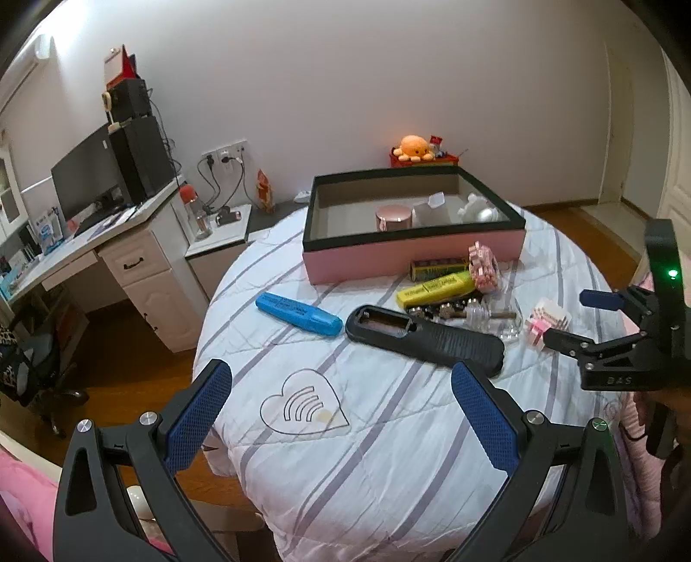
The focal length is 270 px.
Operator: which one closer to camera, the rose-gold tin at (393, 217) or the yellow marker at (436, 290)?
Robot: Going with the yellow marker.
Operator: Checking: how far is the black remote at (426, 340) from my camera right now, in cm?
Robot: I'd estimate 22 cm.
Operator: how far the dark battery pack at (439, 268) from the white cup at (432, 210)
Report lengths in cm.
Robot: roughly 8 cm
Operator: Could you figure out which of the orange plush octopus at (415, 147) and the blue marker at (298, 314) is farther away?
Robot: The orange plush octopus, by depth.
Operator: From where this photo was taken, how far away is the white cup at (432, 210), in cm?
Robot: Somewhere near 32 cm.
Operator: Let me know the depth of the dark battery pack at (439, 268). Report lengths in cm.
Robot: Roughly 29 cm from the viewpoint.
